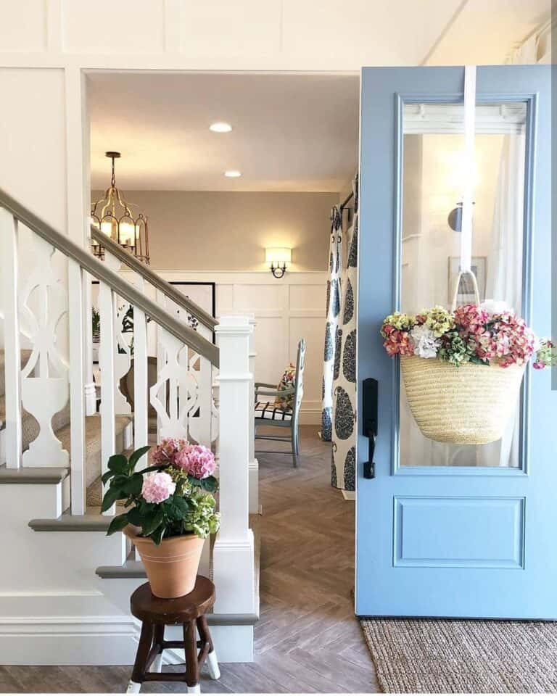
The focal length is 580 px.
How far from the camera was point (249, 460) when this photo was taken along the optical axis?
3.37m

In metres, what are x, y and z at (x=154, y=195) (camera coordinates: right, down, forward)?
(-1.47, -1.81, 6.88)

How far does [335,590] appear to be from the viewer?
9.16 ft

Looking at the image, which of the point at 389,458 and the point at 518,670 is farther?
the point at 389,458

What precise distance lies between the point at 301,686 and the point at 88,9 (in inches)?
124

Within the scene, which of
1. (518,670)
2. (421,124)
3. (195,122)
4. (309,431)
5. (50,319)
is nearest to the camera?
(518,670)

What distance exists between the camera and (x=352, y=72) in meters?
2.94

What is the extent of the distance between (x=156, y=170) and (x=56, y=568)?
4397 millimetres

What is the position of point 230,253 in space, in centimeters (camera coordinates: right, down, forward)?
(-58, -113, 694)

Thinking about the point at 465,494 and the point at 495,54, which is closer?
the point at 465,494

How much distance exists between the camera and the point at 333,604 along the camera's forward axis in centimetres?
265

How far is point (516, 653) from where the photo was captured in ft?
7.25

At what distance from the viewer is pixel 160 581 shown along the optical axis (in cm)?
185

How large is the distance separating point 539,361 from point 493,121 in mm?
1044

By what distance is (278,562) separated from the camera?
3.10 metres

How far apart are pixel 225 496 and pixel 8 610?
0.91 meters

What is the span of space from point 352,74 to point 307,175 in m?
2.93

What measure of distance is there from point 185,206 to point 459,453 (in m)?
5.21

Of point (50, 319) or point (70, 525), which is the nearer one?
point (70, 525)

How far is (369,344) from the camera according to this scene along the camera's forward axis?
2.47 meters

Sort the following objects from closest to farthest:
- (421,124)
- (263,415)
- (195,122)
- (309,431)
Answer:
(421,124)
(195,122)
(263,415)
(309,431)

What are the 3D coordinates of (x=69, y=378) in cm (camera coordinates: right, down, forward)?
(-77, 11, 214)

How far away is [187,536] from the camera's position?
6.07 feet
